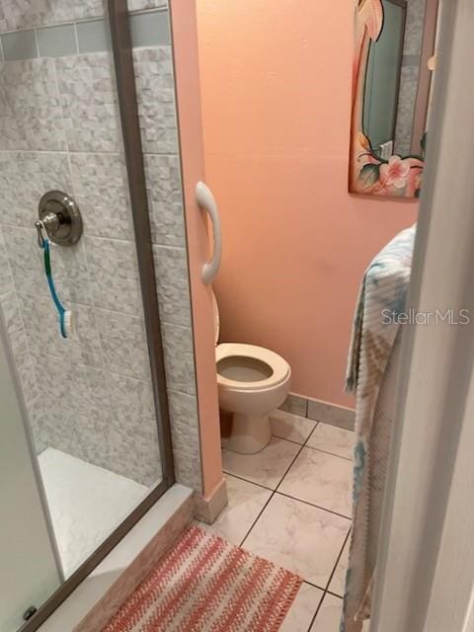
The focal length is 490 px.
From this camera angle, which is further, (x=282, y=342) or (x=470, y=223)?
(x=282, y=342)

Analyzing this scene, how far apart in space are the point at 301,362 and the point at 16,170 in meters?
1.37

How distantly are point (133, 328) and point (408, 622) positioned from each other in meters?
1.24

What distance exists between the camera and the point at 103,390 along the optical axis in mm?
1770

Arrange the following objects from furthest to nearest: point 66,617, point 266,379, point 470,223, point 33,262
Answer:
point 266,379 > point 33,262 > point 66,617 > point 470,223

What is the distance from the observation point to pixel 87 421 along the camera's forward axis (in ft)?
6.20

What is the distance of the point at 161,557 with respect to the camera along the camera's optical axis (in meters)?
1.65

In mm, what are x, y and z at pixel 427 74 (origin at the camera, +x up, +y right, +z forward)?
(755, 594, 1547)

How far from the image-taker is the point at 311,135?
5.97 feet

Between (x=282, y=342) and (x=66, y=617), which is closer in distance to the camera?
(x=66, y=617)

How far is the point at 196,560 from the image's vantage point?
1.64m

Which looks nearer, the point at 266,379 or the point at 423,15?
the point at 423,15

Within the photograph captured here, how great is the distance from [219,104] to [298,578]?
1.74 meters

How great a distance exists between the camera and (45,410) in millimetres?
1978

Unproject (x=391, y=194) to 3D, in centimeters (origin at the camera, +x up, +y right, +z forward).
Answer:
(43, 54, 174)

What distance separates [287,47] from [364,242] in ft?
2.44

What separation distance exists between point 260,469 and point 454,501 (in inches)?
67.6

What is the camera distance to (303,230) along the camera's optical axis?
1979 millimetres

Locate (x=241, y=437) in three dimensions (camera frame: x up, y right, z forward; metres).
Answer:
(-0.52, 0.02, 2.11)

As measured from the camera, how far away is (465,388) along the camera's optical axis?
1.17ft

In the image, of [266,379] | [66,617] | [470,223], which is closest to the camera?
[470,223]

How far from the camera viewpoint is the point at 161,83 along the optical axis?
1228 millimetres

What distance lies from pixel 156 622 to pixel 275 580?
1.25ft
